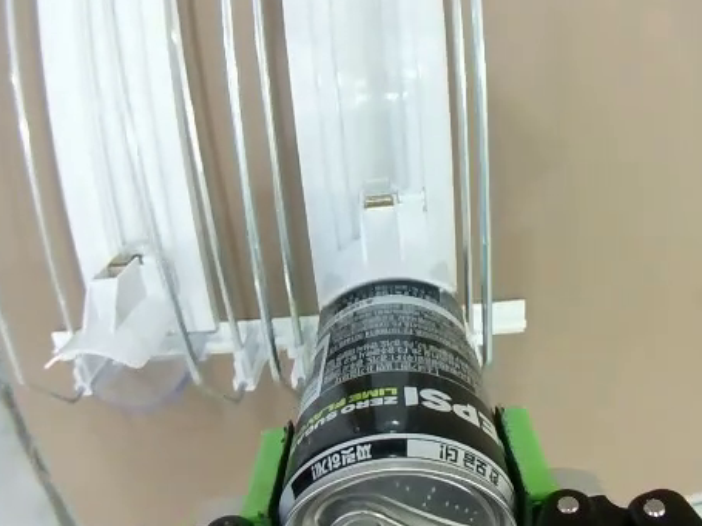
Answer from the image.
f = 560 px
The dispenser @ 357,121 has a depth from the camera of 8.9 inches.
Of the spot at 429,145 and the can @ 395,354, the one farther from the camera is the spot at 429,145.
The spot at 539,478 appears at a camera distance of 4.5 inches.
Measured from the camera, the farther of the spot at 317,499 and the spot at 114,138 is the spot at 114,138.
